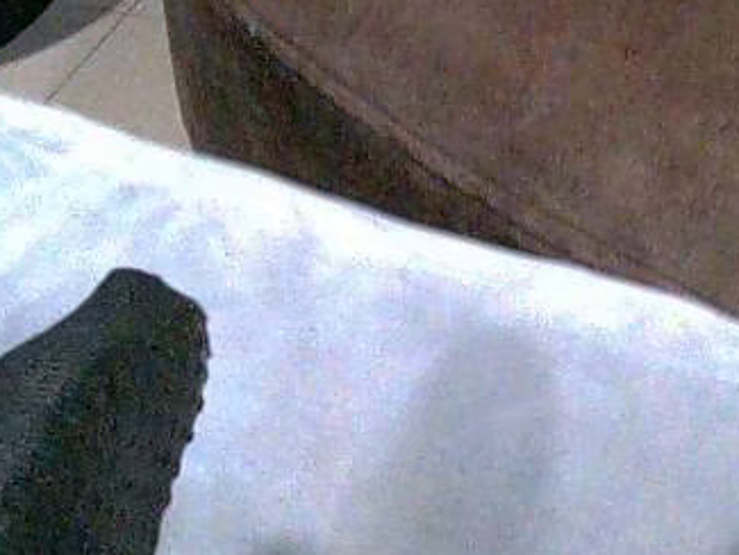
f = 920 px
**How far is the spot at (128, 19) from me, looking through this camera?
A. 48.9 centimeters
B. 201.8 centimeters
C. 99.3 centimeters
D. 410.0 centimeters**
C. 99.3 centimeters

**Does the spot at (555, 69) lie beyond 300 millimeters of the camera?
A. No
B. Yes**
A. No

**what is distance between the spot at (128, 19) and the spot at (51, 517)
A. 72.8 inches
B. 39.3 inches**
B. 39.3 inches

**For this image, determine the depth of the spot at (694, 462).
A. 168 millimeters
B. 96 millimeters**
A. 168 millimeters

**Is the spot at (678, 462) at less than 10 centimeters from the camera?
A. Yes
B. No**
B. No

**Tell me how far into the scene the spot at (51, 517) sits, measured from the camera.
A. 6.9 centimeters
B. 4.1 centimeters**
A. 6.9 centimeters

